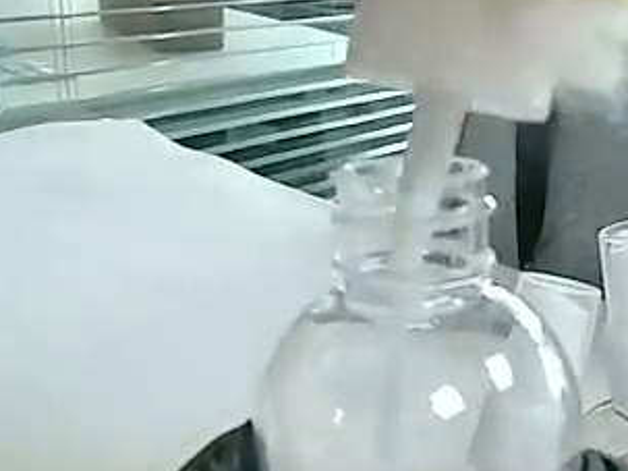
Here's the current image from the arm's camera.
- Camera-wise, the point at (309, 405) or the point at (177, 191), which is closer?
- The point at (309, 405), I think.
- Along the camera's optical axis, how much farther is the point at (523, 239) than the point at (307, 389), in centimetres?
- The point at (523, 239) is 44.2 centimetres farther back.
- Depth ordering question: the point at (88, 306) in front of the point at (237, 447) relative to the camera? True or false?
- False
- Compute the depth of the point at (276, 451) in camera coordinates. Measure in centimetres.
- I'd say 12.4 centimetres.
